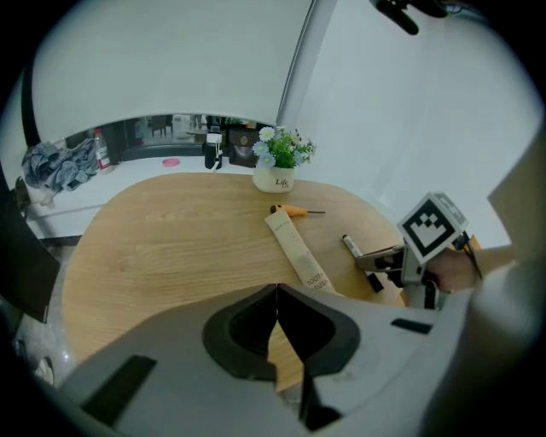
**What's the z-distance of pixel (227, 178) from the camera? Give it in metres.**
0.37 metres

**What's the z-distance of pixel (222, 178) from the camera? Give it in metres.**
0.37 metres

**What's the z-distance of pixel (265, 256) from the camera? Give it in metres.**
0.20 metres

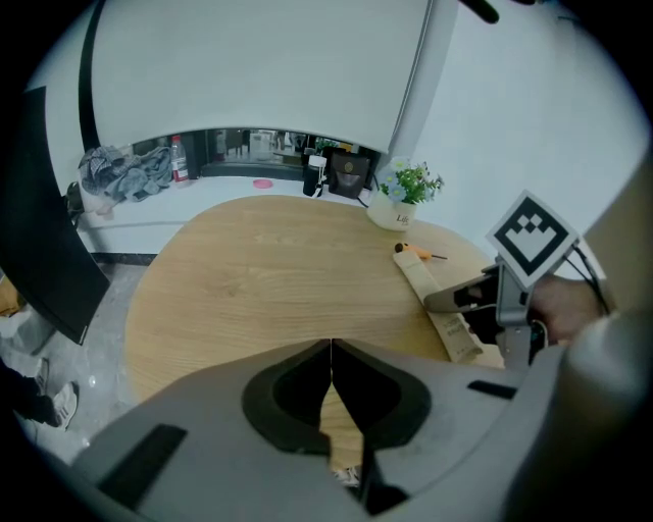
**What's the z-distance of pixel (375, 244) from the camera? Give it in metres.**
0.31 metres

**What's the z-distance of pixel (208, 329) from the camera? Give it in metres.**
0.13 metres

**What's the z-distance of pixel (386, 175) from the camera? Give it in metres.**
0.28 metres

